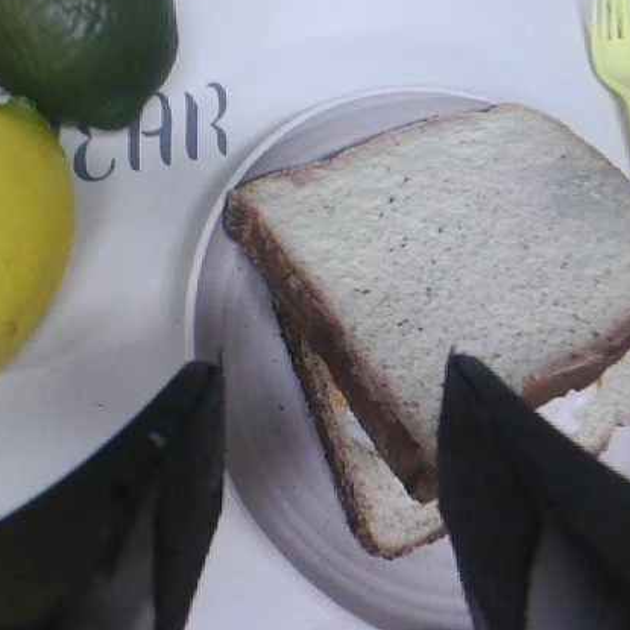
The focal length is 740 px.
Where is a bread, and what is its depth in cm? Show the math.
Pixel: (475, 233)
Edges: (375, 137), (561, 394)
Span in the image = √((561 − 375)² + (394 − 137)²) = 317 px
Physical span ≈ 10.5 cm
Distance from the camera = focal length × physical span / span in the image = 740 × 10.5 / 317 = 24.5 cm
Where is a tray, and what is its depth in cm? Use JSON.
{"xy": [296, 20], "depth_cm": 30.8}
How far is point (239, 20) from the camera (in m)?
0.298
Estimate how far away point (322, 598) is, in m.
0.212
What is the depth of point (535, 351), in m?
0.219
